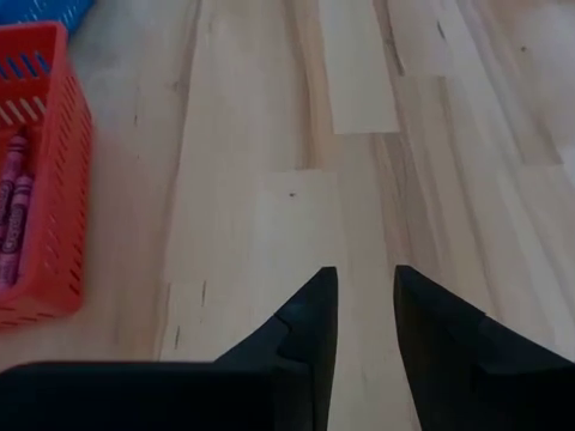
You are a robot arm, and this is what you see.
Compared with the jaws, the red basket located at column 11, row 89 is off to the left.
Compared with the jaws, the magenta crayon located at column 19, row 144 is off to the left.
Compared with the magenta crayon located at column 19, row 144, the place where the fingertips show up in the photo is lower.
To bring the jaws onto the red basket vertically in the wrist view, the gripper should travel 4.8 centimetres up.
